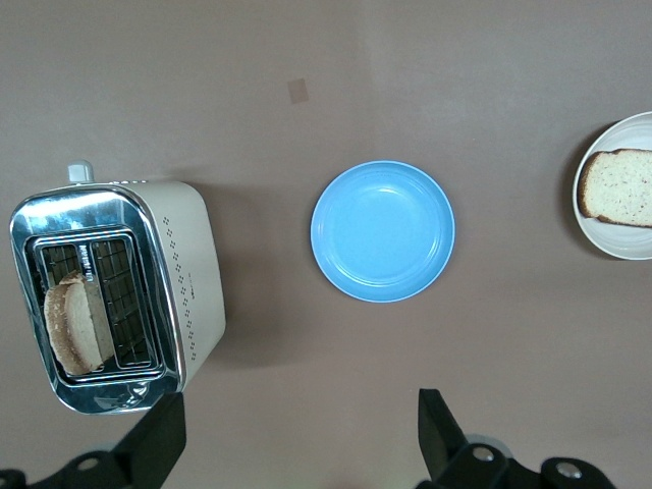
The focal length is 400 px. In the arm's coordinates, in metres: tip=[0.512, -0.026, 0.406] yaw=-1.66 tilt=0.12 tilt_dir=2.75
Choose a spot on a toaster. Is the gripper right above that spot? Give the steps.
Toaster: at (137, 236)
Going straight down, the gripper lands at: (332, 234)
Gap right in the image: about -0.189 m
Gap up in the image: about 0.030 m
Image right, in the arm's axes = (cos(yaw), sin(yaw)) = (cos(-1.66), sin(-1.66)) = (-0.089, -0.996)
Image up, in the arm's axes = (-sin(yaw), cos(yaw)) = (0.996, -0.089)
Move = gap right * image right + gap up * image up = -0.189 * (-0.089, -0.996) + 0.030 * (0.996, -0.089) = (0.047, 0.186) m
Target = tip + move = (0.512, -0.026) + (0.047, 0.186) = (0.559, 0.160) m
Distance to move = sqrt(0.047^2 + 0.186^2) = 0.192 m
Lined up (within 0.02 m)? 0.192 >= 0.02, so no
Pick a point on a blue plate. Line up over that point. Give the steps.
Blue plate: at (383, 221)
Going straight down, the gripper lands at: (332, 234)
Gap right in the image: about 0.073 m
Gap up in the image: about 0.018 m
Image right, in the arm's axes = (cos(yaw), sin(yaw)) = (cos(-1.66), sin(-1.66)) = (-0.089, -0.996)
Image up, in the arm's axes = (-sin(yaw), cos(yaw)) = (0.996, -0.089)
Move = gap right * image right + gap up * image up = 0.073 * (-0.089, -0.996) + 0.018 * (0.996, -0.089) = (0.011, -0.074) m
Target = tip + move = (0.512, -0.026) + (0.011, -0.074) = (0.523, -0.100) m
Distance to move = sqrt(0.011^2 + (-0.074)^2) = 0.075 m
Lined up to begin with (within 0.02 m)? 0.075 >= 0.02, so no
